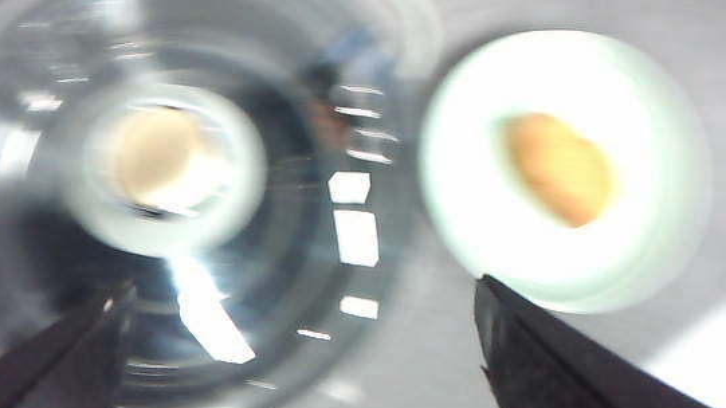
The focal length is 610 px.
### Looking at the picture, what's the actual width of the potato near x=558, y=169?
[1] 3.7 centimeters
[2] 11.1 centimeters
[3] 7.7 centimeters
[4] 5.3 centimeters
4

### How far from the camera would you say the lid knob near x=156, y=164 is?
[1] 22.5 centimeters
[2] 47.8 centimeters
1

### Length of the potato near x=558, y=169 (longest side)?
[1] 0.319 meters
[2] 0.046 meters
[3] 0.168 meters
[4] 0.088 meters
4

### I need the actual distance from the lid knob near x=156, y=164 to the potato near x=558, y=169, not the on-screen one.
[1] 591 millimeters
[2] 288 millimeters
2

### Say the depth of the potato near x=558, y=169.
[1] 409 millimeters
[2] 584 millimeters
1

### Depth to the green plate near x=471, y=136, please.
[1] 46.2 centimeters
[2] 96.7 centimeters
1

